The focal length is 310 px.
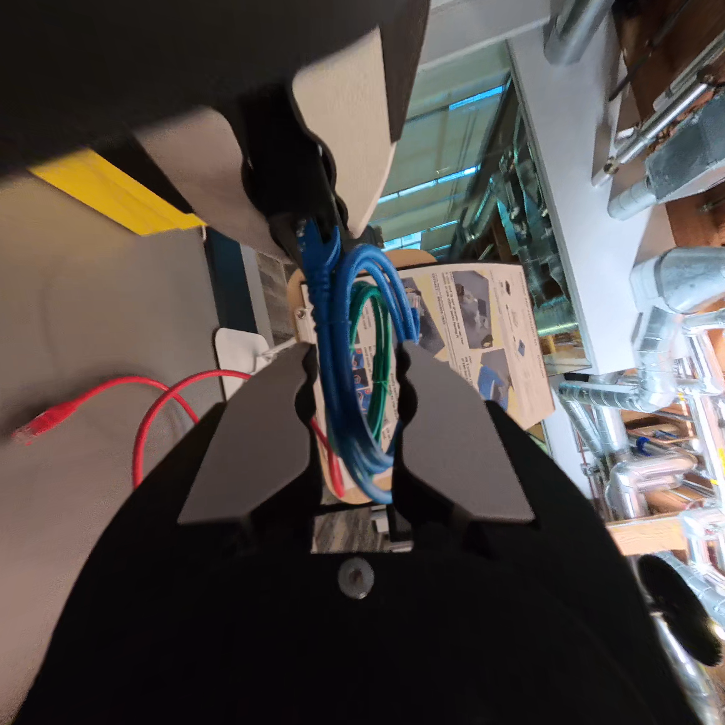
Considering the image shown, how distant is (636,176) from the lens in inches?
97.35

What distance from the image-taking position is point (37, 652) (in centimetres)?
19.4

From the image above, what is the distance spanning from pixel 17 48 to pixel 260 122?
0.339 feet

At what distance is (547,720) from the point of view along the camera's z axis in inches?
1.49

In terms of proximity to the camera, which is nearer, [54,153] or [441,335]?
[54,153]

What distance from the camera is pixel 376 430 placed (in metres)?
0.15

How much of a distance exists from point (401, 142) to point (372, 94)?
4.94 m

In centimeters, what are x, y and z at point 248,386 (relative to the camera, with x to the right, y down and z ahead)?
(-3.7, 0.7, 10.0)

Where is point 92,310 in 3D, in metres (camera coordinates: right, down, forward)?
(-0.244, -0.048, 0.277)

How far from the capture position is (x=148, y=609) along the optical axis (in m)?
0.05

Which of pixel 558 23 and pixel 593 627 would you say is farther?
pixel 558 23

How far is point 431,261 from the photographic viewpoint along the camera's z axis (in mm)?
477

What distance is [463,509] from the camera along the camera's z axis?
0.212 feet

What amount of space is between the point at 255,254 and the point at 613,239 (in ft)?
9.82

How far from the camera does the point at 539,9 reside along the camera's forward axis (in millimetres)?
2451

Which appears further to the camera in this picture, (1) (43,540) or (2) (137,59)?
(1) (43,540)

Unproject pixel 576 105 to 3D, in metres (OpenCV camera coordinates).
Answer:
(1.738, -2.104, 2.537)

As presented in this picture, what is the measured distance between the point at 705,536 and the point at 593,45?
3.79 meters

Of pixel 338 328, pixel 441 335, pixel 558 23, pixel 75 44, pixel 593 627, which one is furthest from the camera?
pixel 558 23

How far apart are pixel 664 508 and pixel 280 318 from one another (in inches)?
152.28

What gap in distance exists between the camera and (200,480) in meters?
0.07

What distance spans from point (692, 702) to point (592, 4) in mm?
5616

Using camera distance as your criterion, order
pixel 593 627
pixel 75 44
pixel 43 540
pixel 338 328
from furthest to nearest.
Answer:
pixel 43 540, pixel 338 328, pixel 593 627, pixel 75 44
